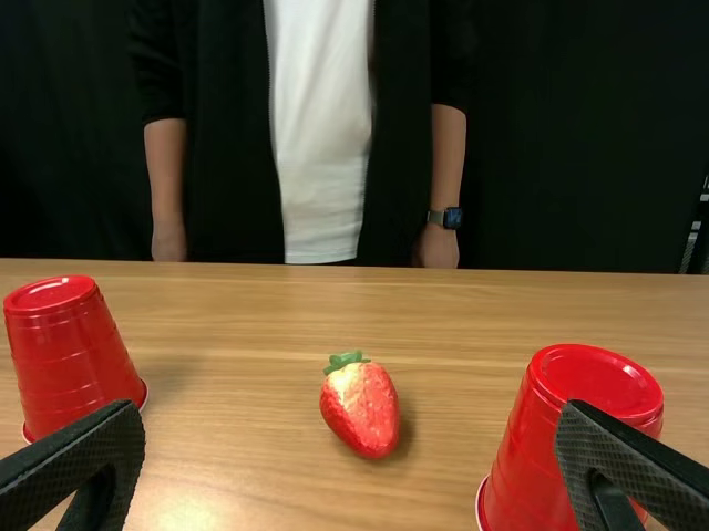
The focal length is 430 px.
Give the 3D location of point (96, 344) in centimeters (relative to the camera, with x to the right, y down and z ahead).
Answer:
(-19.7, 6.1, 33.5)

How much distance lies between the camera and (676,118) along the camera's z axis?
795 millimetres

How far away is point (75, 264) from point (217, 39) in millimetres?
414

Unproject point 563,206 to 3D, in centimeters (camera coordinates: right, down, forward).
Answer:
(43.3, -12.3, 85.7)

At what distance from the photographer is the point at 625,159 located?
32.35 inches

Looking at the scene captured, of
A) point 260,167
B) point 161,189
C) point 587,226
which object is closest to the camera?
point 260,167

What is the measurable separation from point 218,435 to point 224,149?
0.435m

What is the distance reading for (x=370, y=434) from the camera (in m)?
0.304

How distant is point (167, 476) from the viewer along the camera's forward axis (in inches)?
12.08

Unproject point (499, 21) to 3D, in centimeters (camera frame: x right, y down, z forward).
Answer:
(26.4, -42.9, 74.0)

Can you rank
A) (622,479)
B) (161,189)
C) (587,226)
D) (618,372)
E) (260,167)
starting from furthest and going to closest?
(587,226), (161,189), (260,167), (618,372), (622,479)

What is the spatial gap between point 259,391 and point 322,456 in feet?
0.320

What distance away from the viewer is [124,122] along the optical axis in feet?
2.552

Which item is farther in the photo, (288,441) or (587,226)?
(587,226)

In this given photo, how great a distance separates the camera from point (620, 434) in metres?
0.073

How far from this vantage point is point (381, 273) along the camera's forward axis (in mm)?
626

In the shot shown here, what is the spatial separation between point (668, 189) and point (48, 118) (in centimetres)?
120.2

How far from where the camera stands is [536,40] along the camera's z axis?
75.0 cm

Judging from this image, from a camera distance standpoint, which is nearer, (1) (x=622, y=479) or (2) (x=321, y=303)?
(1) (x=622, y=479)

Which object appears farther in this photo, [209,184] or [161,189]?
[161,189]

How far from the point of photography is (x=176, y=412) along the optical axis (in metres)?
0.369

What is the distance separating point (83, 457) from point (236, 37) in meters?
0.620

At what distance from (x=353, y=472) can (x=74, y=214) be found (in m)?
0.815
